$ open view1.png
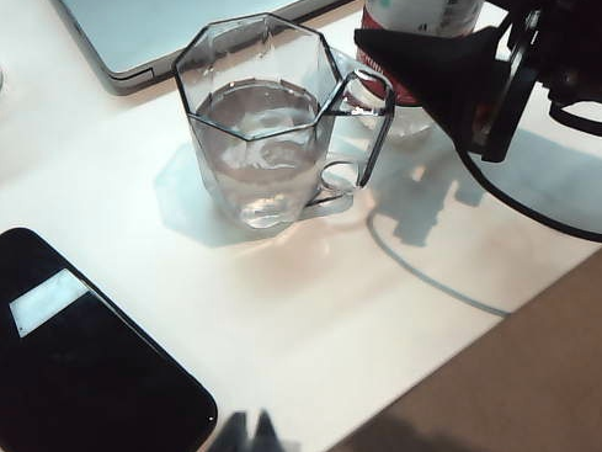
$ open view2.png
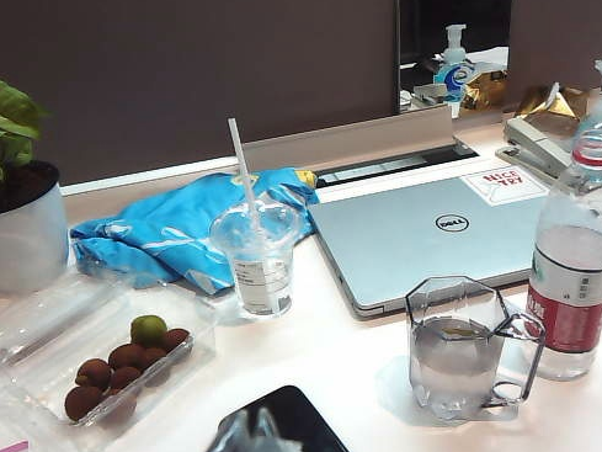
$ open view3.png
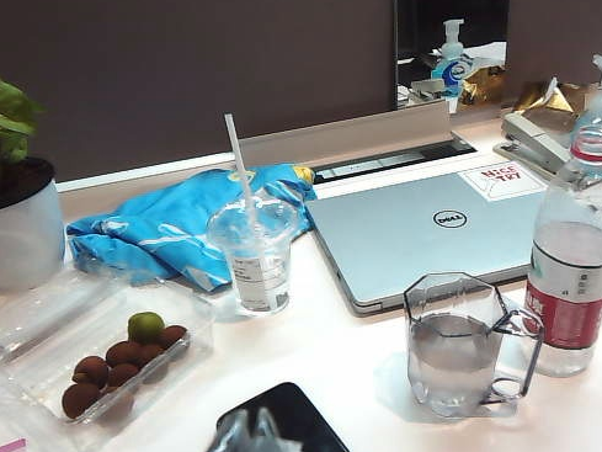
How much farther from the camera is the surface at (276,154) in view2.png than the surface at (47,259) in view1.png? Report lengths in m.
0.591 m
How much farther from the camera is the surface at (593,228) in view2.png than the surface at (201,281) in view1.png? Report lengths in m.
0.106 m
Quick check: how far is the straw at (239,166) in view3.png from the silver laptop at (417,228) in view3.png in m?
0.240 m
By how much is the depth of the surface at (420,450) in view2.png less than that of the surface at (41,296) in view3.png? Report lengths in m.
0.198 m
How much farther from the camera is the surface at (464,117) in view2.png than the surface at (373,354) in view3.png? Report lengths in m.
0.448 m
